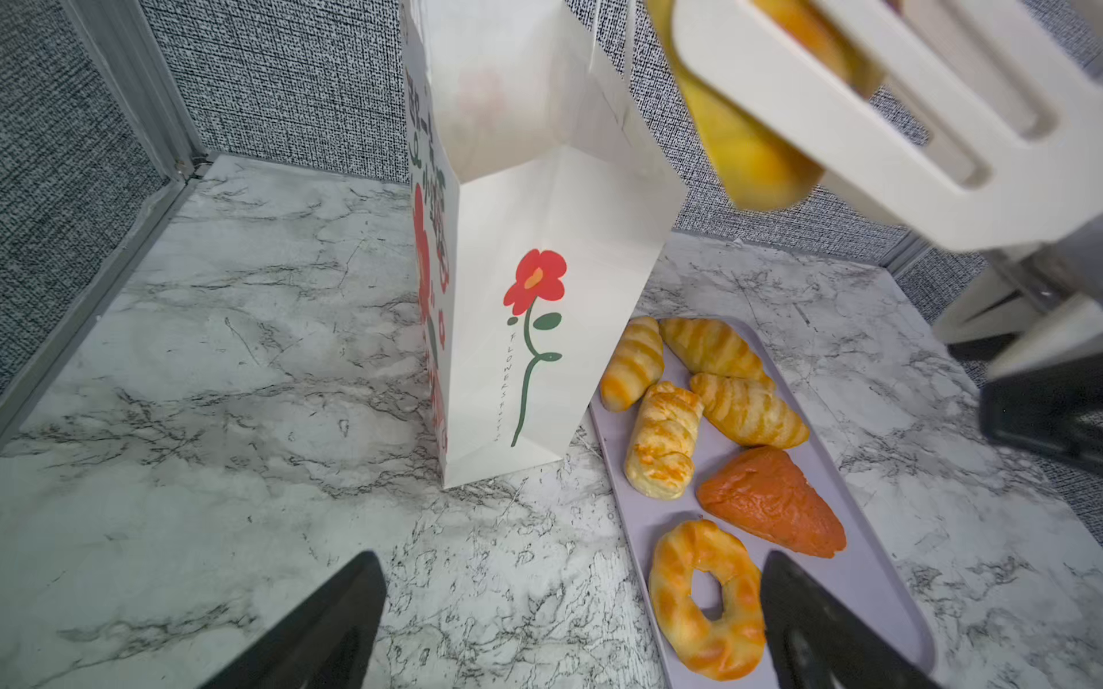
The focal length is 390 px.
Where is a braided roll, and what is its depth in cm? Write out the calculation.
Position in the image: (663, 442)
Edge pixels: (632, 433), (695, 447)
Apparent span = sqrt((695 - 632)**2 + (447 - 433)**2) = 65 px
Real span ~ 6.1 cm
Depth = focal length * real span / apparent span = 390 * 6.1 / 65 = 36.6 cm
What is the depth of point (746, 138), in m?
0.086
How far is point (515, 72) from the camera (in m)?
0.268
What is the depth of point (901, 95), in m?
0.074
